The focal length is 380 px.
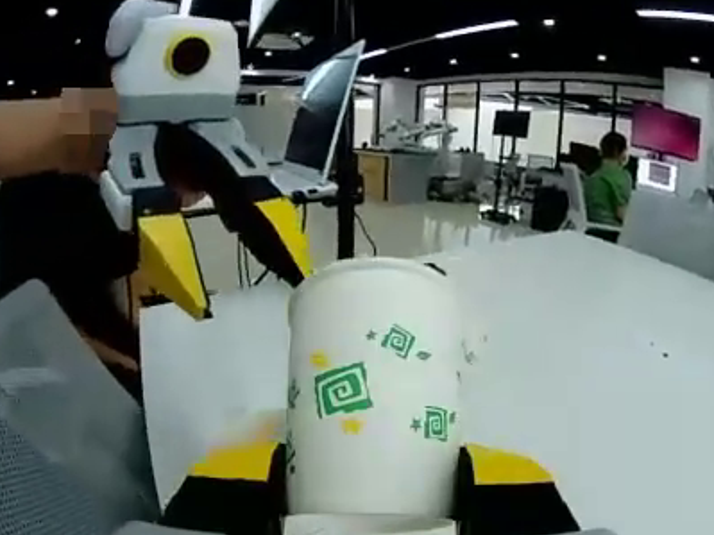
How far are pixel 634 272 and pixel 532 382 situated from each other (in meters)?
0.593

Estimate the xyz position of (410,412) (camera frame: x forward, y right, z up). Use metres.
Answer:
(0.099, 0.015, -0.041)

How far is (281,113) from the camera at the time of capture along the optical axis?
5395mm

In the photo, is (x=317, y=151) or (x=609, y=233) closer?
(x=317, y=151)

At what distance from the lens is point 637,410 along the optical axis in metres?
0.306

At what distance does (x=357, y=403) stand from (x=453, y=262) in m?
0.681

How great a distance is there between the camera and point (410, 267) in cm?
13.1

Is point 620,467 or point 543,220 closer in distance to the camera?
point 620,467

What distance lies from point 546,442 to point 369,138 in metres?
5.760

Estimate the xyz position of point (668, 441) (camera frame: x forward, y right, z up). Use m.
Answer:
(0.253, 0.313, -0.177)

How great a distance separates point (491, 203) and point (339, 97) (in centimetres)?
496.8

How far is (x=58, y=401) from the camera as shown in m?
0.214

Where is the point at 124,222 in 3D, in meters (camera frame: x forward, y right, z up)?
(0.150, -0.108, 0.020)

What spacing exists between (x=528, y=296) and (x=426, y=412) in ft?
1.844

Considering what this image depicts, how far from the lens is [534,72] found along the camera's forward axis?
15.709 feet

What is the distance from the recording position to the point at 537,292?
0.606m

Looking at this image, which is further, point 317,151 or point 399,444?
point 317,151

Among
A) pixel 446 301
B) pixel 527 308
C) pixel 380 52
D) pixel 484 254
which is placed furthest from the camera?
pixel 380 52

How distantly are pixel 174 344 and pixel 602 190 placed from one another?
2.320m

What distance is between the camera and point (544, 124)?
488.9 centimetres

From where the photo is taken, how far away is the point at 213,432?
0.298m

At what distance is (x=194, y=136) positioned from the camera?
0.199 meters

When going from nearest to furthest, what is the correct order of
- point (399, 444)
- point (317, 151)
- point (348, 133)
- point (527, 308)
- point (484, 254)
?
point (399, 444)
point (527, 308)
point (317, 151)
point (348, 133)
point (484, 254)
